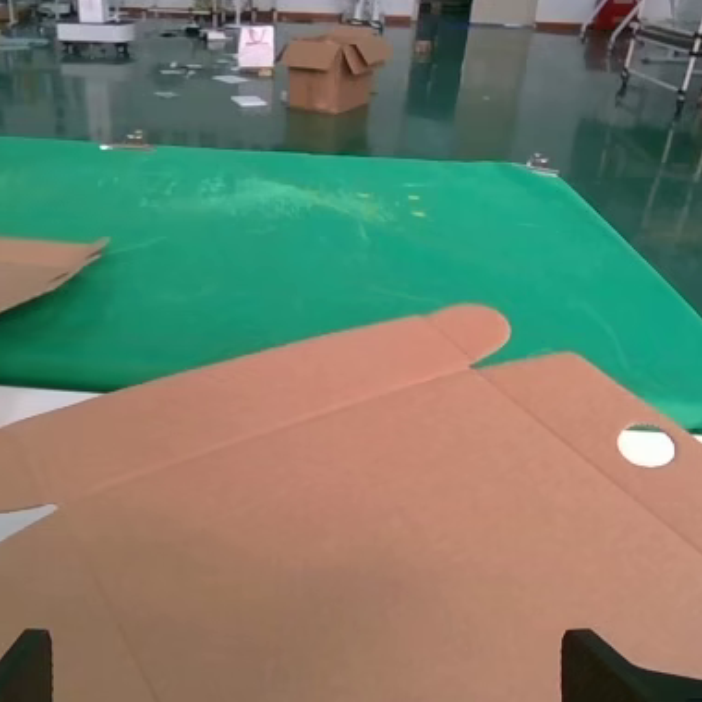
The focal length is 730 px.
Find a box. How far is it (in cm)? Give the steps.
Pixel: (331, 67)
Edge pixels: (290, 78), (385, 62)
Span in the image = √((385 − 290)² + (78 − 62)²) = 96 px
Real span ≈ 47.4 cm
Depth = focal length × real span ÷ span in the image = 730 × 47.4 ÷ 96 = 360.4 cm
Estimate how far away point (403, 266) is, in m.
0.650
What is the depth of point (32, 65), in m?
4.418
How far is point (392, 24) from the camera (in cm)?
568.6
